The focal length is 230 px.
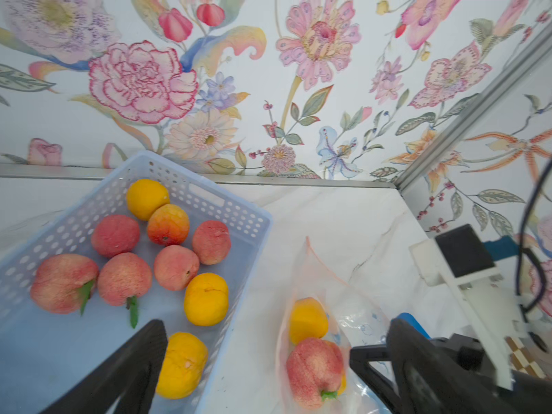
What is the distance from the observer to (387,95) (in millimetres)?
528

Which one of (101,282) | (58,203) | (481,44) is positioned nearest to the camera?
(101,282)

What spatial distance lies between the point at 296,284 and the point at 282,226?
0.120 meters

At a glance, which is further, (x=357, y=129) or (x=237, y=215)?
(x=357, y=129)

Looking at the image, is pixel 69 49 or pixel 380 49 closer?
pixel 69 49

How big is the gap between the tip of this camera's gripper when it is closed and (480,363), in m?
0.178

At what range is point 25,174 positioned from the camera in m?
0.395

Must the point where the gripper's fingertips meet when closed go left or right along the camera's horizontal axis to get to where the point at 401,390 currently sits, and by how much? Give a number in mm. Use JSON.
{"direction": "right", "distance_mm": 46}

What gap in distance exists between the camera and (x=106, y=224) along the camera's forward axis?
0.324 m

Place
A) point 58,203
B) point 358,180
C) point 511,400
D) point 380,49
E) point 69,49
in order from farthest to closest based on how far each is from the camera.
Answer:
1. point 358,180
2. point 380,49
3. point 58,203
4. point 69,49
5. point 511,400

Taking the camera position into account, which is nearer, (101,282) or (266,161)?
(101,282)

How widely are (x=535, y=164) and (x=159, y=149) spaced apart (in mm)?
821

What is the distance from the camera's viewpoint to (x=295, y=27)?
0.374 meters

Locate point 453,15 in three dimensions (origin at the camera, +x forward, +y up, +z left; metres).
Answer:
(0.419, 0.333, -0.330)

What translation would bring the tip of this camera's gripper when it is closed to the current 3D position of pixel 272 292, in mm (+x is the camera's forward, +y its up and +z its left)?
(314, -92, 6)

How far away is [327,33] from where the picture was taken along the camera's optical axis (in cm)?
39.4

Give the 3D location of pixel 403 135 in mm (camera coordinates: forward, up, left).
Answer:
(644, 189, -357)

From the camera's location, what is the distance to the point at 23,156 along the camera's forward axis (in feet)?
1.309

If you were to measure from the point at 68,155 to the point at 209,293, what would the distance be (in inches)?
14.34

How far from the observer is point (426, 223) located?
738 millimetres

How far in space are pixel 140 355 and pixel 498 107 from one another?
2.709 ft

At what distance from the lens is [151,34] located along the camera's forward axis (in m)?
0.331

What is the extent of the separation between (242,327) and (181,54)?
16.17 inches

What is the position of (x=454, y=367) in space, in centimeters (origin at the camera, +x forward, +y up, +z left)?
(6.9, -4.4, -5.3)

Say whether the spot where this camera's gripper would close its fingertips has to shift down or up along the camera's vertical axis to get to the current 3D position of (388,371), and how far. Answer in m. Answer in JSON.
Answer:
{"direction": "down", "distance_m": 0.082}

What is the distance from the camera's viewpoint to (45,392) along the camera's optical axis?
25.8 centimetres

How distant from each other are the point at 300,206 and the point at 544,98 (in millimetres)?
579
